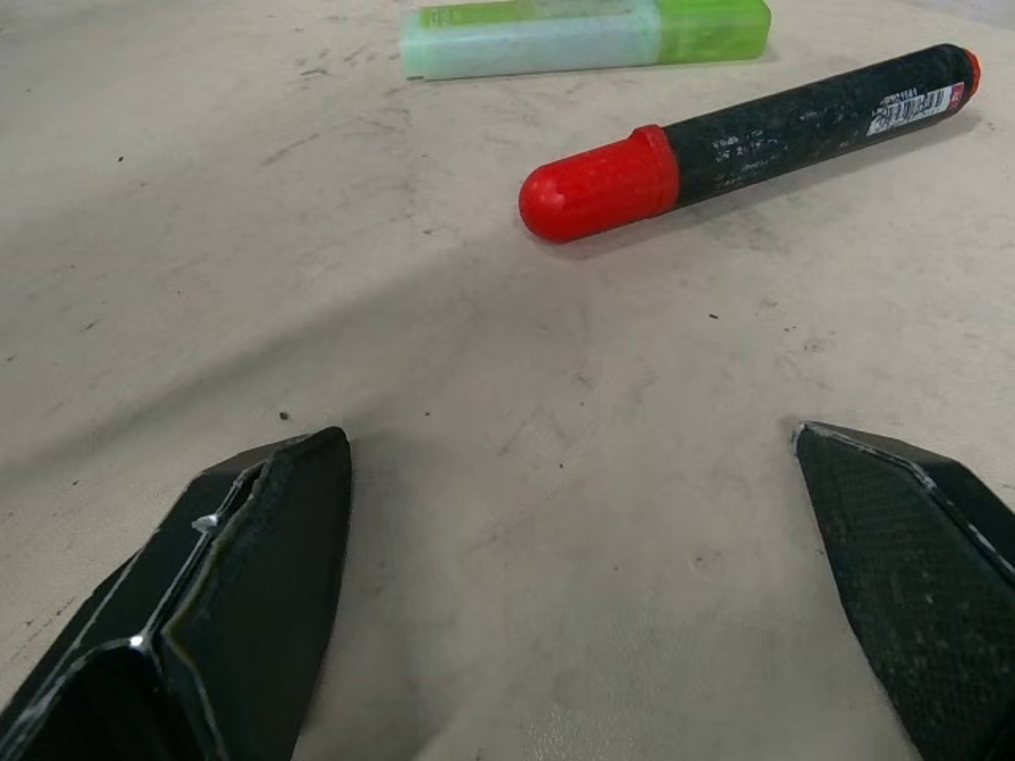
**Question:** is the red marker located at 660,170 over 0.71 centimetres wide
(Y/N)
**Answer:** Y.

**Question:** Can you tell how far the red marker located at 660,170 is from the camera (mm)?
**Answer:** Approx. 132 millimetres.

